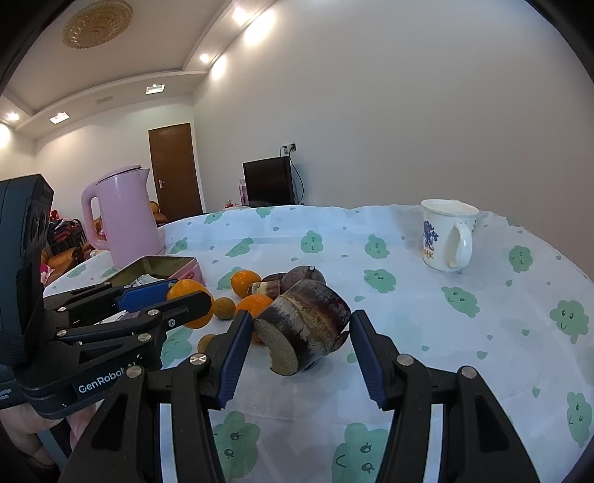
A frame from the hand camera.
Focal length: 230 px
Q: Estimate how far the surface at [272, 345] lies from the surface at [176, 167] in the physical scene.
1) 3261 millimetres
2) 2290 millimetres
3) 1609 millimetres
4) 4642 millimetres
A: 4
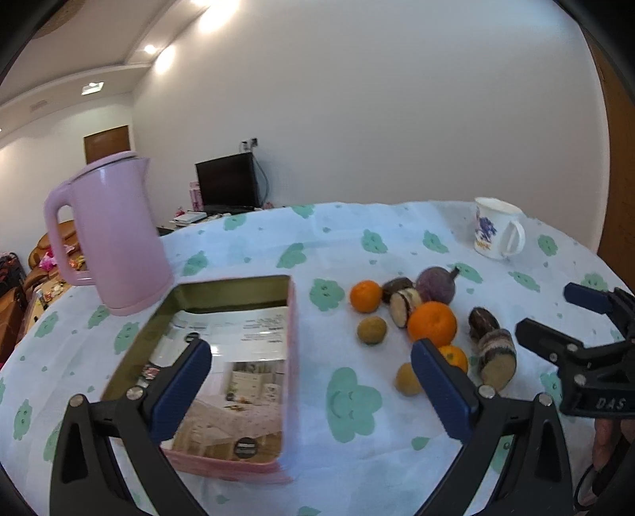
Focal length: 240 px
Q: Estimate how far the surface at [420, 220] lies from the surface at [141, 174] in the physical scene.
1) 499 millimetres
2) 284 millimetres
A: 1
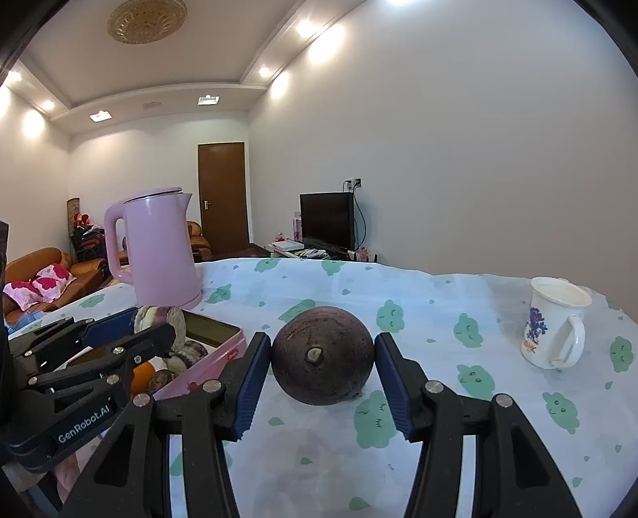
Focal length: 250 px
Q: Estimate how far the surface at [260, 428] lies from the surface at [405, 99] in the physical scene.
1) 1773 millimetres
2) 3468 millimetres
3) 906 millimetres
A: 1
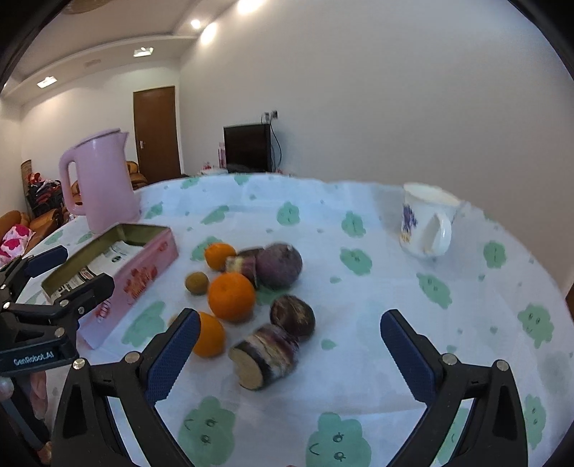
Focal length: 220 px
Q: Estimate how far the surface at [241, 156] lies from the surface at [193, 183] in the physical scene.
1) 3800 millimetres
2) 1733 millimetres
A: 2
